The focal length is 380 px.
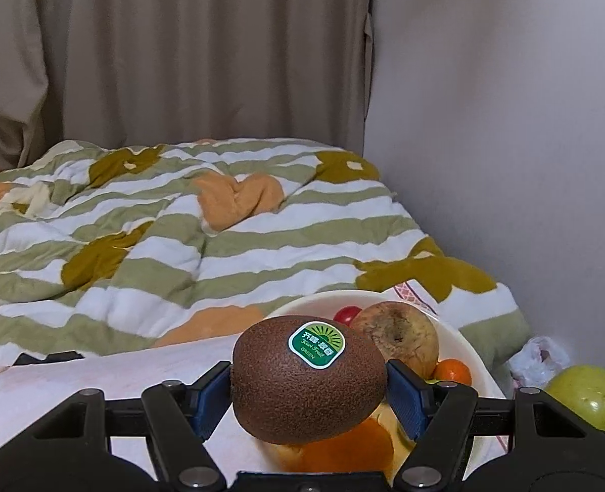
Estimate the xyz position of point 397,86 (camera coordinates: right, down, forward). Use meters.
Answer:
(0.291, -0.505, 1.084)

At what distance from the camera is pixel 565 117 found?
1.850 ft

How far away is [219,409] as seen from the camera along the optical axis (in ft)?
0.393

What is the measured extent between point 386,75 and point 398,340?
109.1 cm

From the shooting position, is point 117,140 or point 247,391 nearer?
point 247,391

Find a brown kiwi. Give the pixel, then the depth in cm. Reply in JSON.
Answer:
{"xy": [296, 391], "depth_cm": 12.0}

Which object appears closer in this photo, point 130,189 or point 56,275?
point 56,275

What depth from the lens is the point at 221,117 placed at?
50.90 inches

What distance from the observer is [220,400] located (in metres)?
0.121

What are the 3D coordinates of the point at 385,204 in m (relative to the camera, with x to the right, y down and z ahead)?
(0.197, -0.101, 0.881)

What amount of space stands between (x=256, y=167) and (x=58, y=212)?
0.548 meters

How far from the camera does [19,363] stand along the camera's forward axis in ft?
1.336

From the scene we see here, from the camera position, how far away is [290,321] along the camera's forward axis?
14.2 centimetres

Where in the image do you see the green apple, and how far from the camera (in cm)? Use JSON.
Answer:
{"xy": [590, 398], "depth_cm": 12.8}

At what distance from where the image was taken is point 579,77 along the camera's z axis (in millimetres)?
509

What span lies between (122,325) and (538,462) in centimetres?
56.5

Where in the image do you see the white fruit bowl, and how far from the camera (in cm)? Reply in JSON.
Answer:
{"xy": [468, 350], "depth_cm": 28.6}

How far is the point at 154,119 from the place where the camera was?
4.022 feet

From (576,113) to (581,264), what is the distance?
0.289 m

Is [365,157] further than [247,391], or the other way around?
[365,157]
